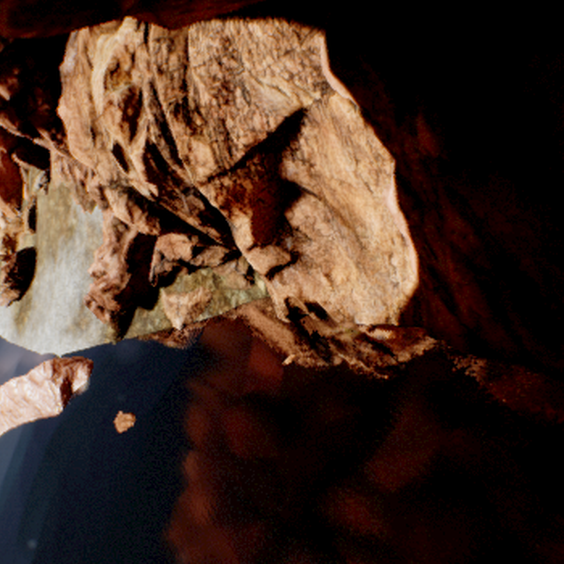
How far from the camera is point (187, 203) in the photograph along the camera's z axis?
6735mm

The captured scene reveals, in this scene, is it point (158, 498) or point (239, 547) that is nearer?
point (239, 547)

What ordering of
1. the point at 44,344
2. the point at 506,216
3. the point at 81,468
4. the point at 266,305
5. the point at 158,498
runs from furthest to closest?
1. the point at 44,344
2. the point at 81,468
3. the point at 266,305
4. the point at 158,498
5. the point at 506,216

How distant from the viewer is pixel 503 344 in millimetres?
5054

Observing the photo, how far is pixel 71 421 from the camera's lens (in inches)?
395

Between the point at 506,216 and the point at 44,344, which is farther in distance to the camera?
the point at 44,344

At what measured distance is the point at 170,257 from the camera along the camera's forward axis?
8.90m

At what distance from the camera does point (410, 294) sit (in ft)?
19.7

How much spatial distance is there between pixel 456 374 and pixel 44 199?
13182 mm

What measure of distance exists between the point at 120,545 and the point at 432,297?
5.51 meters

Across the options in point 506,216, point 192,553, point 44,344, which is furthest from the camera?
point 44,344

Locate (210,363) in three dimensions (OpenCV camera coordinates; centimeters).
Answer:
(-118, 132, 824)

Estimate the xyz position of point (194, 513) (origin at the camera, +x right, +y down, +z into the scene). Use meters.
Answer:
(-1.16, 3.02, 6.59)

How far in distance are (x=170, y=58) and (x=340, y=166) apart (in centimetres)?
242

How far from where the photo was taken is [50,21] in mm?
2836

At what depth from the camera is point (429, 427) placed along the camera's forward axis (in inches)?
208

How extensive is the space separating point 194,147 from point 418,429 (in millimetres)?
4036

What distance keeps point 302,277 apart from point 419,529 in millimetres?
3318

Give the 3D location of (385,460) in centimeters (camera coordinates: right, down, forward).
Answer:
(106, 184, 538)

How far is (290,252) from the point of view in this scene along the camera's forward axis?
681cm

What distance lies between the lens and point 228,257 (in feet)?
28.2

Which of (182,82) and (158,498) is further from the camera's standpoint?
(158,498)

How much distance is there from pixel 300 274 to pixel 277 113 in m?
2.12
